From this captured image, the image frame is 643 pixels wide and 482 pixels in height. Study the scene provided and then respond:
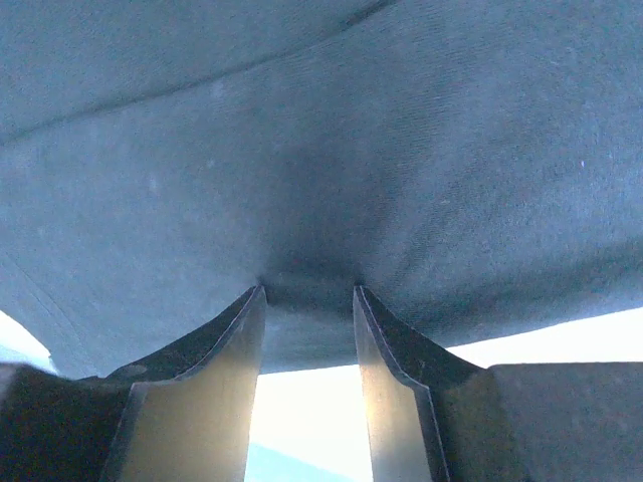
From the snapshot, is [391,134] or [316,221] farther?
[316,221]

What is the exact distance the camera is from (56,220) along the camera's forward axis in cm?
15.0

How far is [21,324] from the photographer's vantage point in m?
0.20

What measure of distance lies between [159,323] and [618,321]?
7.02 inches

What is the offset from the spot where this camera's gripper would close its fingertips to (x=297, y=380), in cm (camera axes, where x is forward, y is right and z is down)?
(4.4, -0.7, 4.8)

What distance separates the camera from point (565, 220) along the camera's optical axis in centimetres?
11.3

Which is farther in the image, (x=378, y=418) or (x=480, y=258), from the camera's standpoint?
(x=480, y=258)

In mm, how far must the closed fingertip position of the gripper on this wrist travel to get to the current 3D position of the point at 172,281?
56

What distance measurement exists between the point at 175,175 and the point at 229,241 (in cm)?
2.8

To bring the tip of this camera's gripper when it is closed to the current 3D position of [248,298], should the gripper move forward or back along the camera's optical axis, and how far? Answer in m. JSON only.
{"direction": "back", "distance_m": 0.020}

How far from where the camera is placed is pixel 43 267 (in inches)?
6.68

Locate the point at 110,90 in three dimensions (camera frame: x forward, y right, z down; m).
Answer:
(0.115, -0.063, -0.045)

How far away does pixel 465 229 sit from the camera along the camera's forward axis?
0.387 ft

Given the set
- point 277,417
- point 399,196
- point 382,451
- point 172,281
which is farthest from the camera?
point 277,417

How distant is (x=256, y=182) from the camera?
121mm

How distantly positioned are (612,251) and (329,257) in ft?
0.28

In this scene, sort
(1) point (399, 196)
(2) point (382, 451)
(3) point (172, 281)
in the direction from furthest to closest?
1. (3) point (172, 281)
2. (1) point (399, 196)
3. (2) point (382, 451)

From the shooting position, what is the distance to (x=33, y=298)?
18.6 cm

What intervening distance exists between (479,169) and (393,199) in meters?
0.03

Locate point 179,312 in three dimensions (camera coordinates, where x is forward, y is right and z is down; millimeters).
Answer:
(167, -61, 30)

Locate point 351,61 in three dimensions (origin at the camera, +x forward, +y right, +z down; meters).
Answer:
(0.098, 0.007, -0.045)

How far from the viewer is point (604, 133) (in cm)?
9.9

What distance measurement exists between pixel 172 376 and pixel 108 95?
9.0 cm

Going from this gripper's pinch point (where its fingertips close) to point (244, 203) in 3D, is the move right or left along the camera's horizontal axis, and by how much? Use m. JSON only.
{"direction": "left", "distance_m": 0.020}

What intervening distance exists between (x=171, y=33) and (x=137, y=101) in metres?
0.03

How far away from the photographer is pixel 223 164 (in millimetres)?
120
